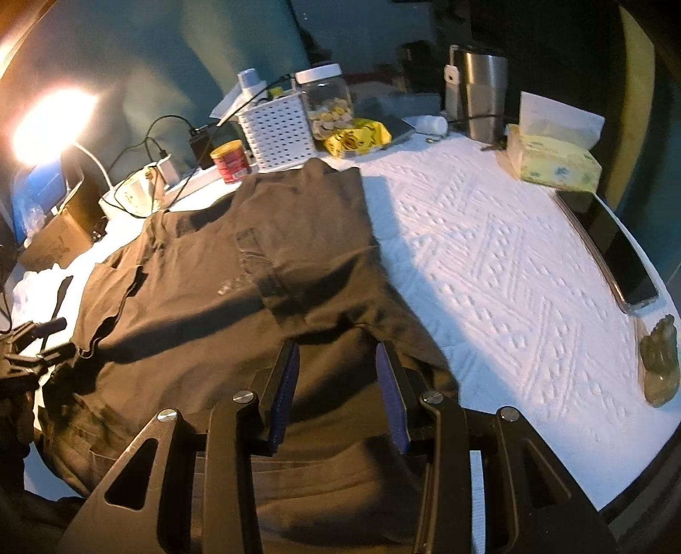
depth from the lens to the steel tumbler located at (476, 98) Approx. 282 mm
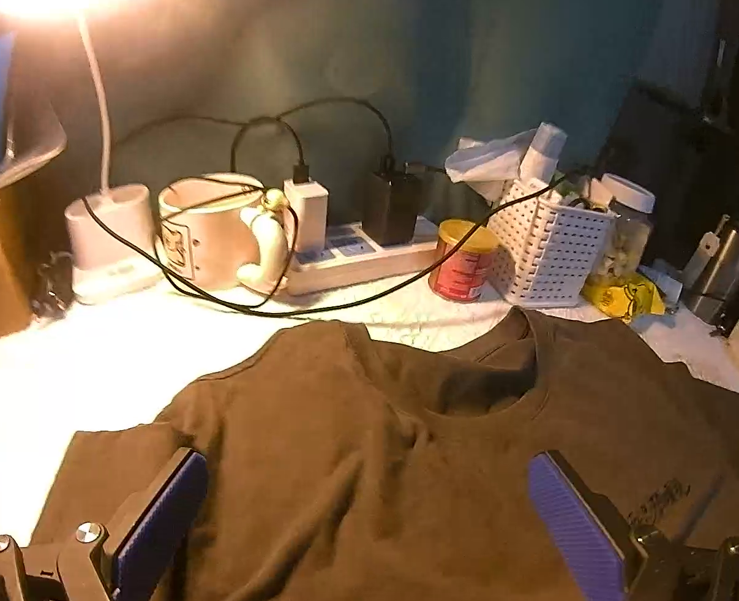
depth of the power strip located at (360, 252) Approx. 346 mm
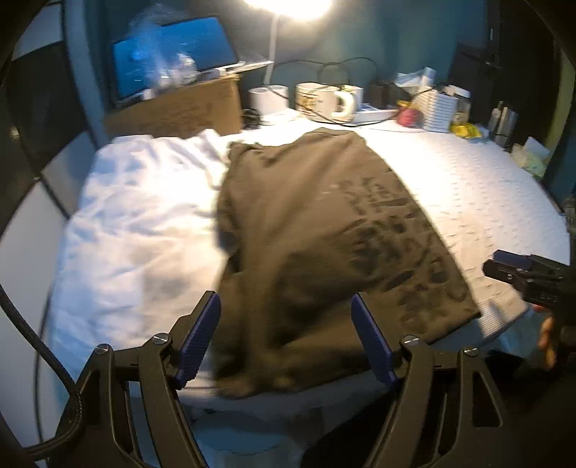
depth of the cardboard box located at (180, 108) Approx. 308 mm
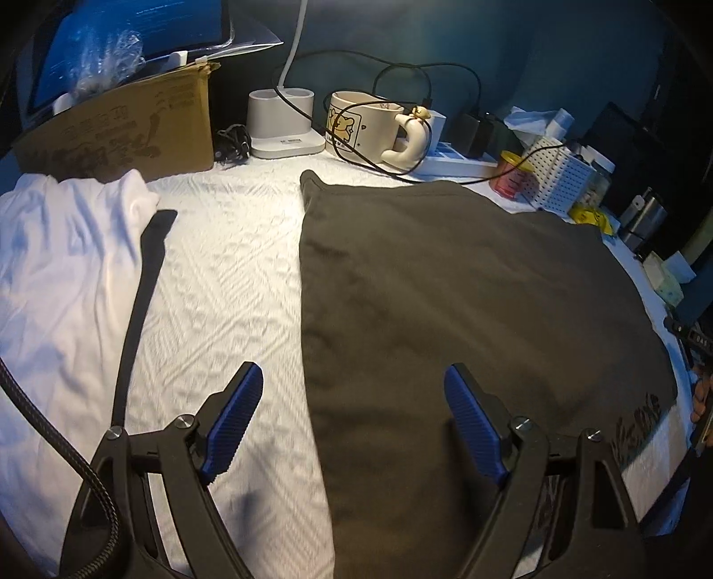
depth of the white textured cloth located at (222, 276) Approx. 180 mm
